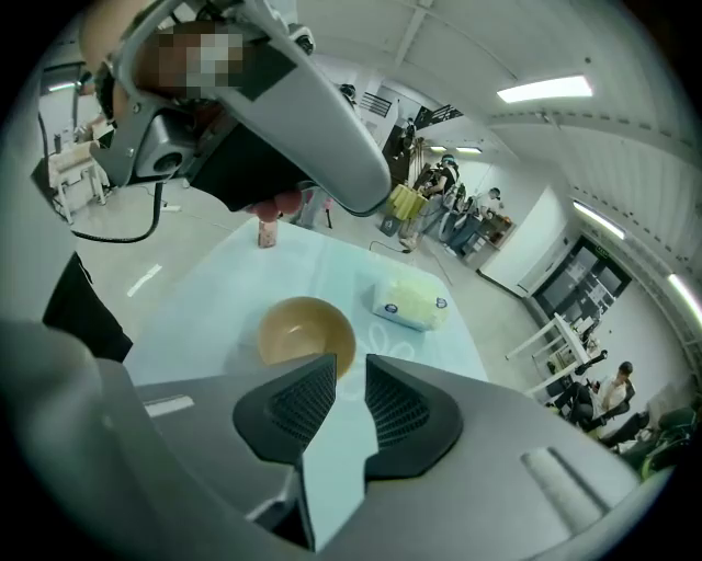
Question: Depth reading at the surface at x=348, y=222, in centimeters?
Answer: The camera is 229.3 cm from the surface at x=348, y=222.

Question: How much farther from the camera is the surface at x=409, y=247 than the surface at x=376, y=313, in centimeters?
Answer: Close to 212.8 cm.

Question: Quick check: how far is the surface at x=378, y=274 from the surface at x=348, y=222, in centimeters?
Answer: About 202.5 cm.

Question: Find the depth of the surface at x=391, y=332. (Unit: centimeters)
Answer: Approximately 29.1 cm.

